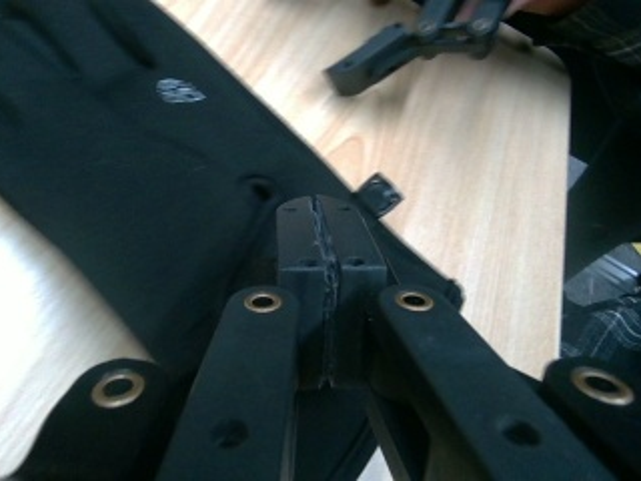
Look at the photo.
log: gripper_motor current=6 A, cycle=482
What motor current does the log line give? 6 A
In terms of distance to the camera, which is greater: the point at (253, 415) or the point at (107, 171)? the point at (107, 171)
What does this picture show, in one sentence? It shows a black gripper held over a dark piece of fabric on a light wooden table.
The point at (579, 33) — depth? 10.3 inches
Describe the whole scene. A dark fabric item with a small pale logo lies on a light wood-grain table. A black gripper with its jaws together is in the foreground, and another black gripper-like tool is near the top right. Past the table's right edge there is a darker, cluttered area.
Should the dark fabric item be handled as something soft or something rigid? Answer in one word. Soft
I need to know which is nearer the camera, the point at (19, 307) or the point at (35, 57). the point at (19, 307)
